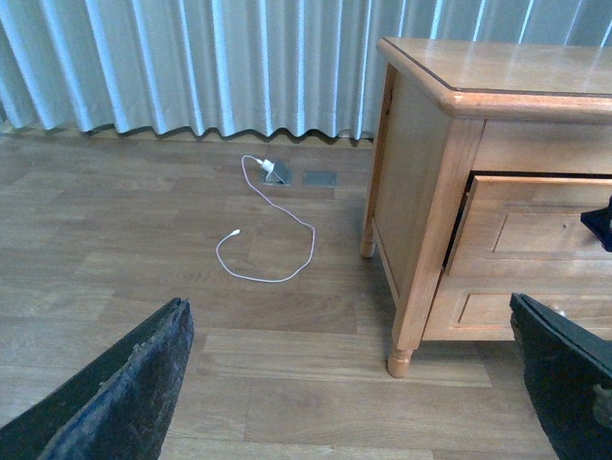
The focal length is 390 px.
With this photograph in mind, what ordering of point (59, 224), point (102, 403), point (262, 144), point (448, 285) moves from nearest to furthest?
point (102, 403), point (448, 285), point (59, 224), point (262, 144)

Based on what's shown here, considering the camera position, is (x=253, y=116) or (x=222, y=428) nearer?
(x=222, y=428)

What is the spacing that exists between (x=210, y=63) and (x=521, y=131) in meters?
1.411

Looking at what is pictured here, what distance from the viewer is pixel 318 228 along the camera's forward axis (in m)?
1.146

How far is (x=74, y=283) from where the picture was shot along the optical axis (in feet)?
3.031

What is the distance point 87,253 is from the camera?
1.028m

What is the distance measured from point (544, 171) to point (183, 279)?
2.554 ft

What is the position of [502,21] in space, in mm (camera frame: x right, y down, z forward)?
(714, -760, 1414)

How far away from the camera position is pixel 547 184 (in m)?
0.477

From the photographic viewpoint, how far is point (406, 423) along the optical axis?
2.098ft

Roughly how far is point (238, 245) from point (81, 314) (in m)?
0.405

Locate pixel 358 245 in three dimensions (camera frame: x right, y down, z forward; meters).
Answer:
(0.144, 0.042, 1.080)

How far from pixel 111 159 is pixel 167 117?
308 mm

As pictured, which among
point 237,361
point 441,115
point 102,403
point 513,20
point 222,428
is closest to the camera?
point 102,403

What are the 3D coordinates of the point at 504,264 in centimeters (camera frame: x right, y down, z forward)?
(28.0, 4.9, 54.5)

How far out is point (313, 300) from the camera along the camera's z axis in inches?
34.93

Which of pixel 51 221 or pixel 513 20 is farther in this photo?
pixel 513 20

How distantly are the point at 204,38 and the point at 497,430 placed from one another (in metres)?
1.559

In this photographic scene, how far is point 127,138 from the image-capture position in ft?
5.755

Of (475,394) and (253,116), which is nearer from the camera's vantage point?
(475,394)

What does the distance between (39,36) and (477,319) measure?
181.3 centimetres

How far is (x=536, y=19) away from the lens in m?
1.386

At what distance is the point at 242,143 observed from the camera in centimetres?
173.0
